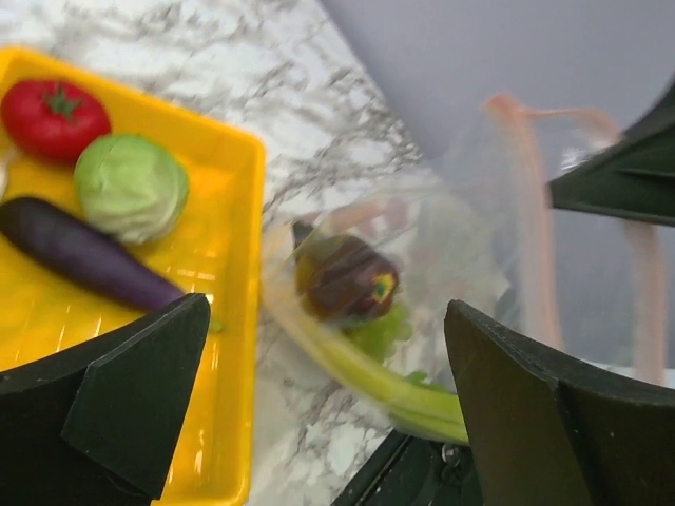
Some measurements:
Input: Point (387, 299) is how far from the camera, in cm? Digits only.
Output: 32.7
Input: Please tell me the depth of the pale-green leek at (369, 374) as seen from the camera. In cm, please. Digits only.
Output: 32.4
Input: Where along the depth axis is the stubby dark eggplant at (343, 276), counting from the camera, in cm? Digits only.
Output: 32.4
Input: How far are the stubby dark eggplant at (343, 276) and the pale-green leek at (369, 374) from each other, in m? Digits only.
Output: 0.080
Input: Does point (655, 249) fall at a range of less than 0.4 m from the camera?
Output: yes
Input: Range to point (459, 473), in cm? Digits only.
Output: 51.4
